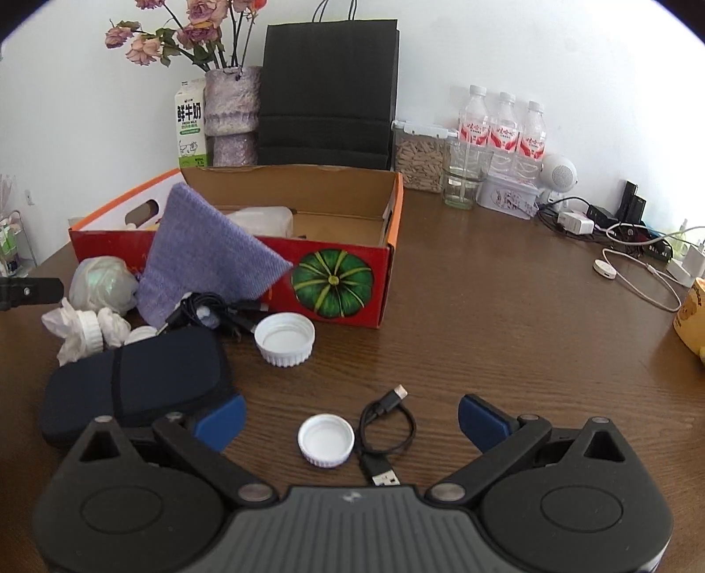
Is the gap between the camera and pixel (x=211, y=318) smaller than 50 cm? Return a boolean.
True
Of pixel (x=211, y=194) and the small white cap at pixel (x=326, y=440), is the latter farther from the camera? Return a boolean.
False
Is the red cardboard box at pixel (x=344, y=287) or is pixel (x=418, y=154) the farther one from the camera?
I'd go with pixel (x=418, y=154).
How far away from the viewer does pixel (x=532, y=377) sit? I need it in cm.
I'd say 22.0 cm.
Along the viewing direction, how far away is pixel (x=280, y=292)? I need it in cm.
Somewhere near 24.1 cm.
